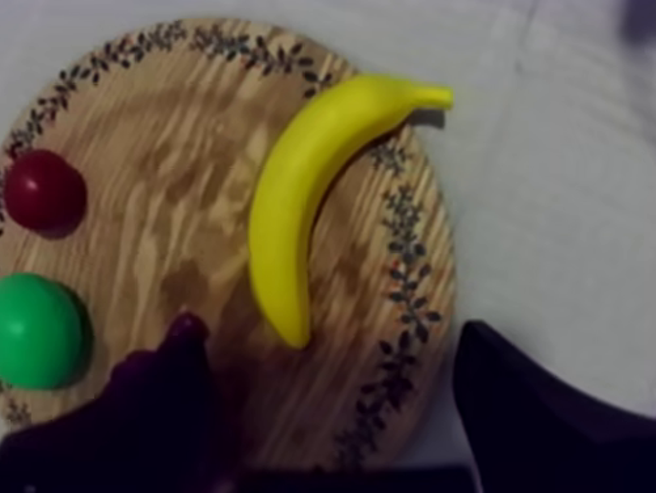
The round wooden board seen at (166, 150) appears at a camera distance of 31 cm.
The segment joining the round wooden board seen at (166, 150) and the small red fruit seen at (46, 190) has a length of 8 cm.
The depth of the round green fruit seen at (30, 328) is 24 cm.
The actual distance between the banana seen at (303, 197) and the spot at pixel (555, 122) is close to 16 cm.
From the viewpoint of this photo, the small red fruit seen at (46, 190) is 27 cm away.
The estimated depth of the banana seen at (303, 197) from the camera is 26 cm.
